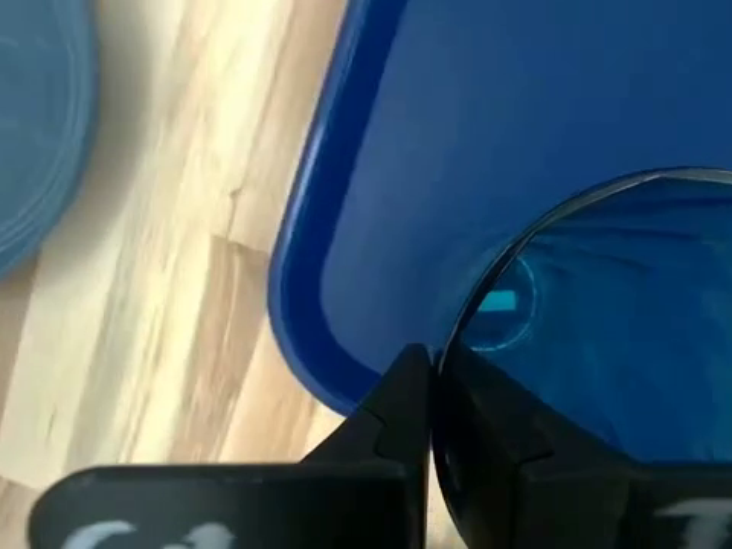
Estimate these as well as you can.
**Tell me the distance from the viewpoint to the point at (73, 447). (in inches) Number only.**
11.8

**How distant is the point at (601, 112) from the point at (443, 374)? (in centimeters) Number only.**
19.7

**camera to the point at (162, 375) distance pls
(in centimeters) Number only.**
28.5

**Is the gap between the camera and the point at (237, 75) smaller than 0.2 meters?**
no

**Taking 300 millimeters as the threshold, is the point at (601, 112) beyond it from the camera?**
no

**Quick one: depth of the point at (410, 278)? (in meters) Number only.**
0.255

